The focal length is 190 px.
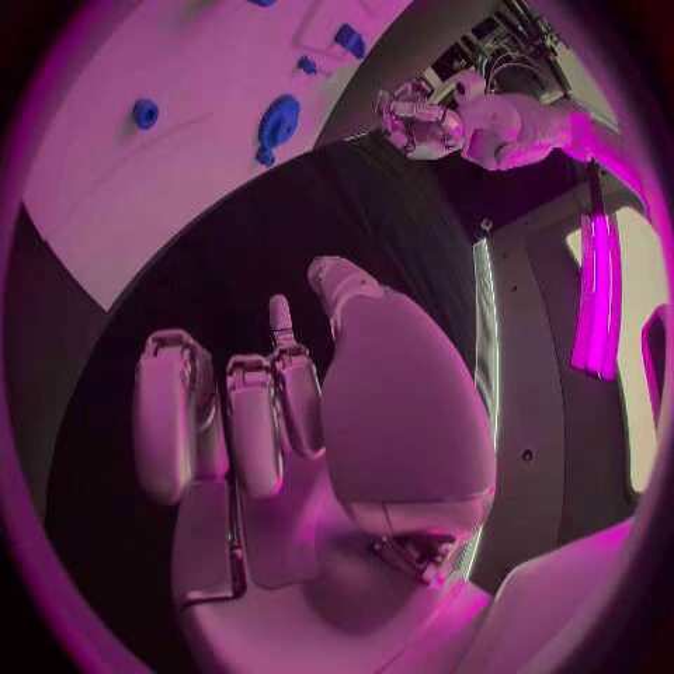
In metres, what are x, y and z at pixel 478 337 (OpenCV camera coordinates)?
(1.416, 0.007, 1.527)

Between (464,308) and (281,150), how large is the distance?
5.965ft

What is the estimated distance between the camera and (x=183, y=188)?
5.19 inches

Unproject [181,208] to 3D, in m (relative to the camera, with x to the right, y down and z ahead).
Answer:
(-0.162, -0.111, 0.150)

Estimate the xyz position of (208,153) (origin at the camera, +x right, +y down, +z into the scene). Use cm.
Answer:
(-12.0, -14.3, 12.9)

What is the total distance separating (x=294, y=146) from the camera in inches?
10.23

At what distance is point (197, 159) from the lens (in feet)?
0.400

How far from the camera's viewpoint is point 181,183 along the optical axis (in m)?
0.125

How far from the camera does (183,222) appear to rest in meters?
0.168

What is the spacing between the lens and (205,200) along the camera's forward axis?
7.07 inches

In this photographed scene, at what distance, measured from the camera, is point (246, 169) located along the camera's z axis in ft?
0.671

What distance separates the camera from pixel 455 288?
1.475 metres

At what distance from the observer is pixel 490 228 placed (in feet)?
6.599
